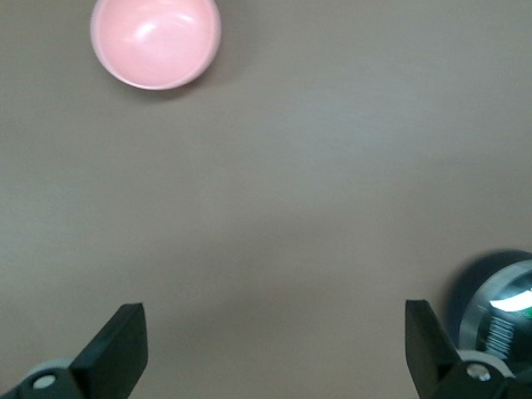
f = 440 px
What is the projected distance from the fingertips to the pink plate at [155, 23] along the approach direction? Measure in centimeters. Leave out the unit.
37.1
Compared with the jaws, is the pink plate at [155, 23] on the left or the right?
left
